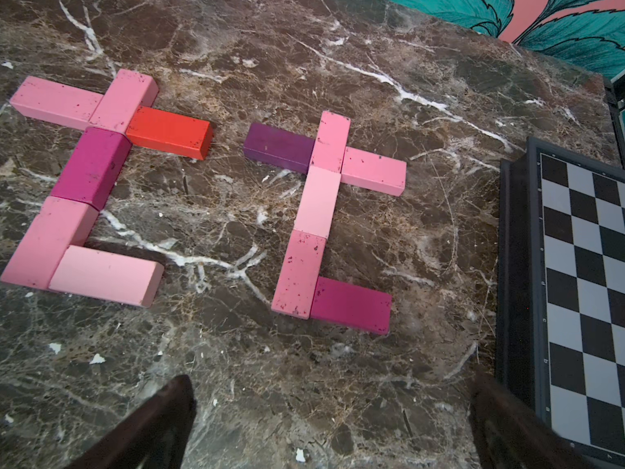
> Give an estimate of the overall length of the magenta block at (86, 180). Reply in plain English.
Measured end to end, the magenta block at (86, 180) is approximately 5.9 centimeters.
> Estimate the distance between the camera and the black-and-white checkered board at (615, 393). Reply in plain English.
The black-and-white checkered board at (615, 393) appears at a camera distance of 19.8 centimeters.
